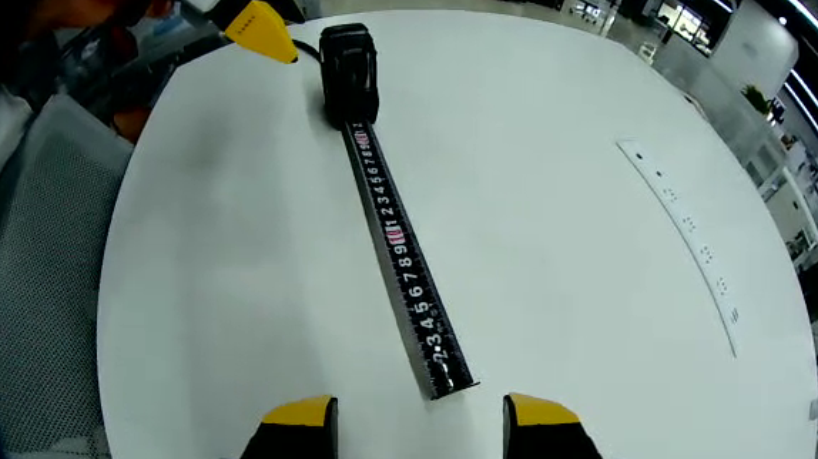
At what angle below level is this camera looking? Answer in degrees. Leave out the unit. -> 57
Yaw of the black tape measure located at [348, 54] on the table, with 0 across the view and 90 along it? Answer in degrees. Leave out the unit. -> 73
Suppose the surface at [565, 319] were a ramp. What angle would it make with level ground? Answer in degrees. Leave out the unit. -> 0
